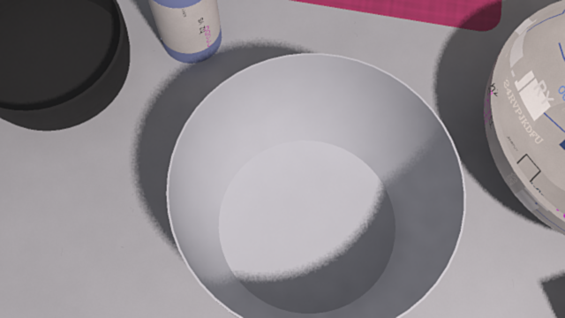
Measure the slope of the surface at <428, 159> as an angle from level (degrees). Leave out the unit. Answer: 81
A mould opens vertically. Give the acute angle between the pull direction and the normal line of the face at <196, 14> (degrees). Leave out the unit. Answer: 90
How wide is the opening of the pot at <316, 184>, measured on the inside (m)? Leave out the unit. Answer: 0.159
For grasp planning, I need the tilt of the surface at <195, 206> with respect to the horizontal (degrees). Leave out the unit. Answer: 74
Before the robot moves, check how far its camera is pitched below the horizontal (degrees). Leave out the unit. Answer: 70
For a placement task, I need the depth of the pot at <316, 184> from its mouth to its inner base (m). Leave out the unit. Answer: 0.086
